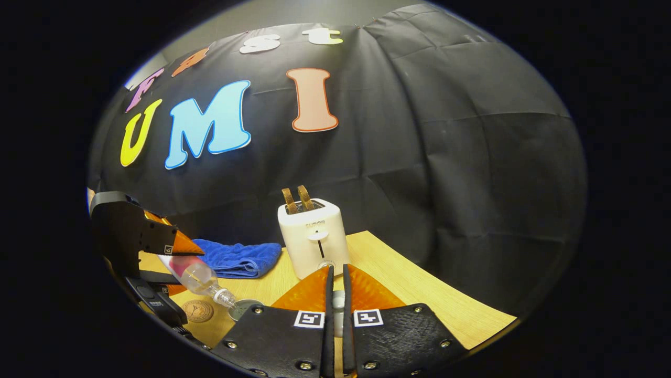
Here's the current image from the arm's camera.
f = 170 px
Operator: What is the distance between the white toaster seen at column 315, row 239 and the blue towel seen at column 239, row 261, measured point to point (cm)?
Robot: 23.2 cm
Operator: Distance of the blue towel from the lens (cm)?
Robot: 33.5 cm
